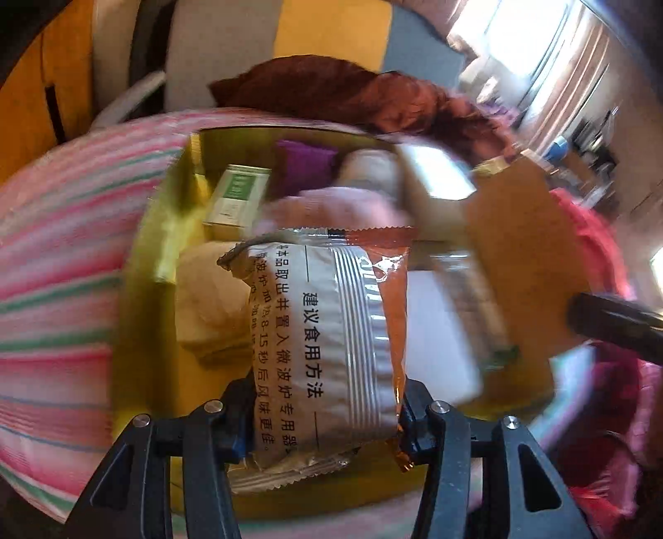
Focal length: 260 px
Between the point at <475, 308> and the point at <196, 262>, which is at greater depth?
[A] the point at <475, 308>
[B] the point at <196, 262>
=> [A] the point at <475, 308>
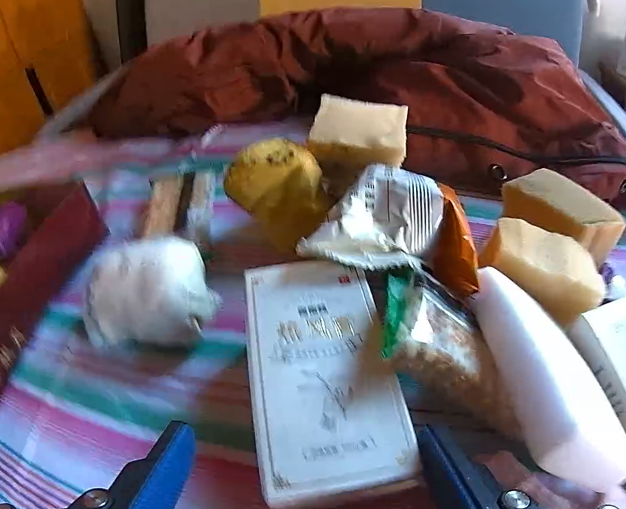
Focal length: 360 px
Between the point at <486, 94> and the point at <86, 483>, which is at greater depth?
[A] the point at <486, 94>
[B] the point at <86, 483>
=> [A] the point at <486, 94>
